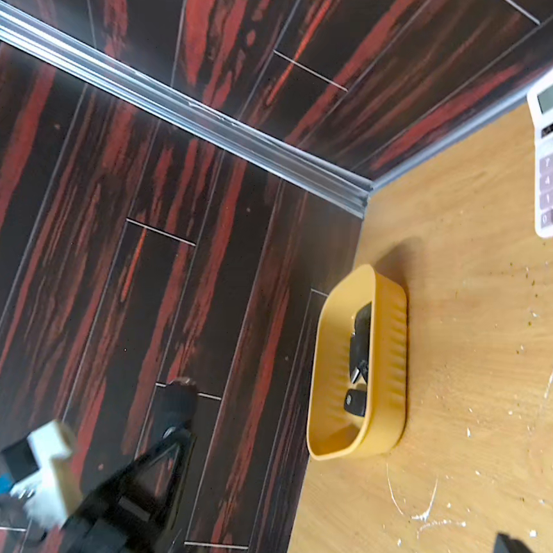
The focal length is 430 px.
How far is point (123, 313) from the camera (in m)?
0.690
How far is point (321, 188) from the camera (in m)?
0.831
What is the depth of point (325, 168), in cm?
82.6
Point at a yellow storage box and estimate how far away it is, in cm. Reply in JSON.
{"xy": [339, 432], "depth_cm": 62.0}
